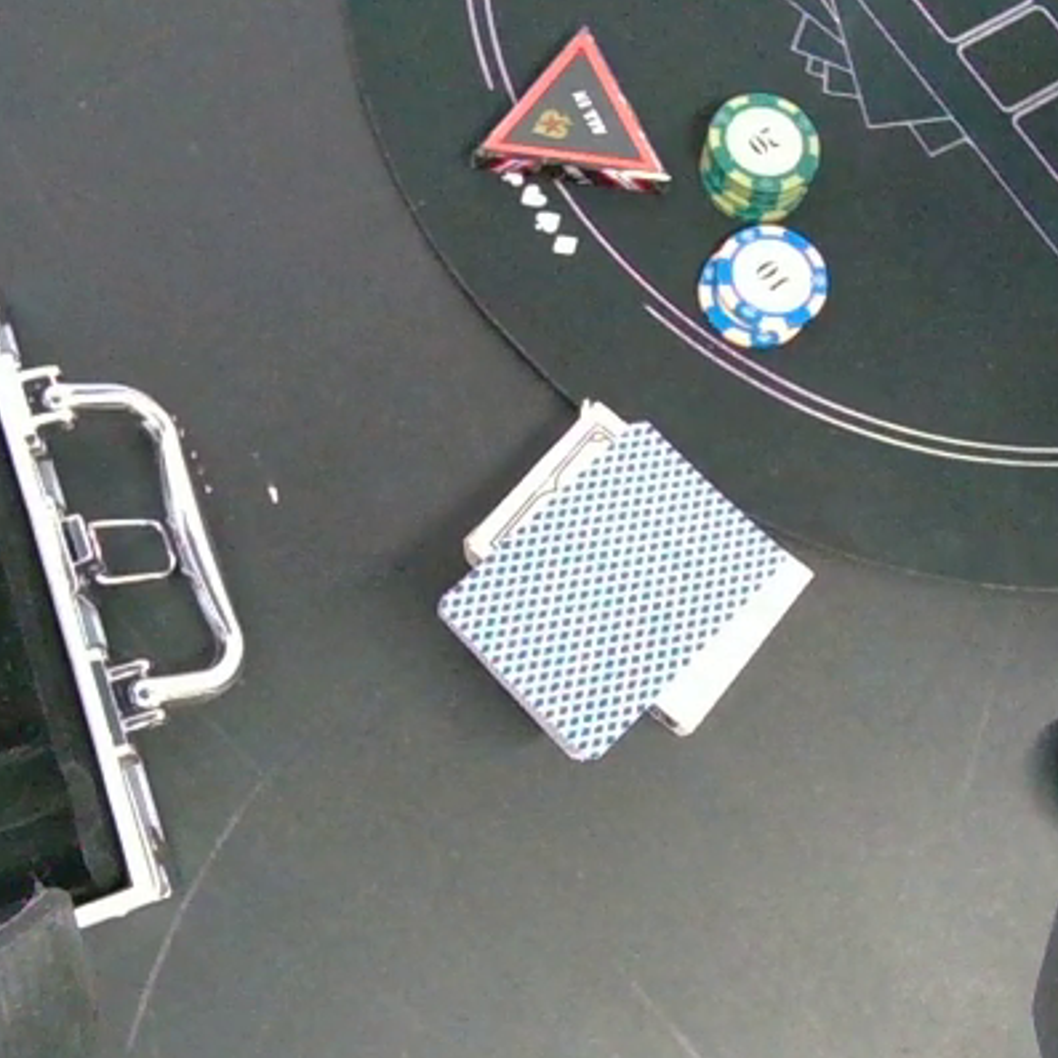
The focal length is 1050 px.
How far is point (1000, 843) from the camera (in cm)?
33.7
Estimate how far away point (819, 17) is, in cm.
40.0
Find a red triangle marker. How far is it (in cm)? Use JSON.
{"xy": [574, 126], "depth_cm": 36.6}
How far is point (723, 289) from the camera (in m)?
0.362
